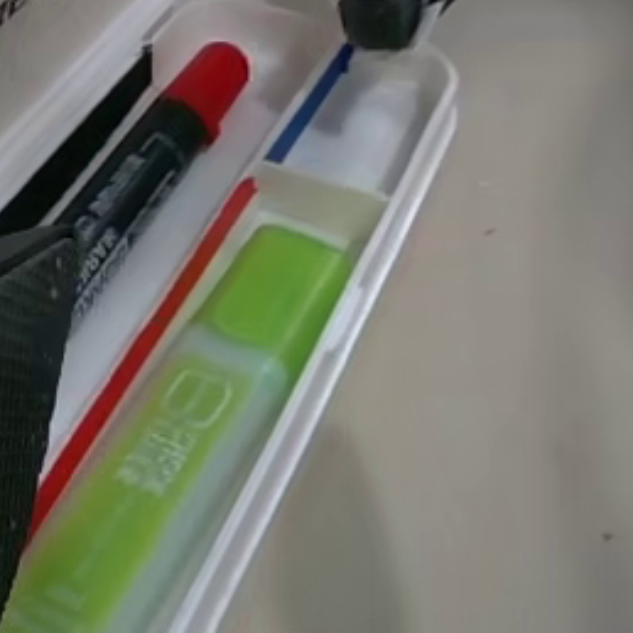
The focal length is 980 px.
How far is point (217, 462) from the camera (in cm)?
19.3
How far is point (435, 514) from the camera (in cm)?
19.1
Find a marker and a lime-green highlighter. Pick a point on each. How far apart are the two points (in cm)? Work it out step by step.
Marker: pixel (126, 192), depth ≈ 22.5 cm
Lime-green highlighter: pixel (104, 567), depth ≈ 17.5 cm
Difference across the image ≈ 6.9 cm
Depth difference = 22.5 − 17.5 = 5.0 cm
Total distance = √(difference across the image² + depth difference²) = √(6.9² + 5.0²) = 8.5 cm
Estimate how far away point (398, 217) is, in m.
0.24
